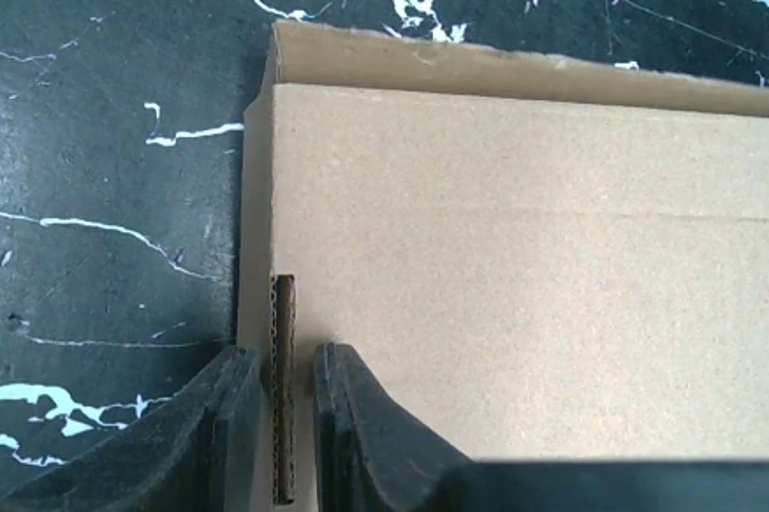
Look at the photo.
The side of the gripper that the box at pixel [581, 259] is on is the right.
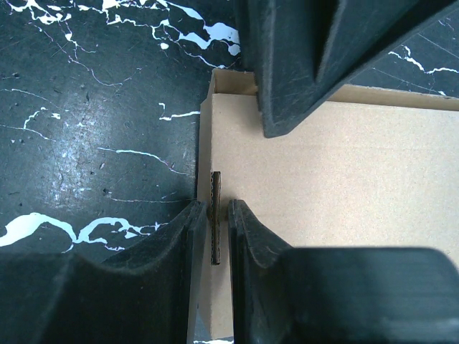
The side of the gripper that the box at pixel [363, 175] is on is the right.
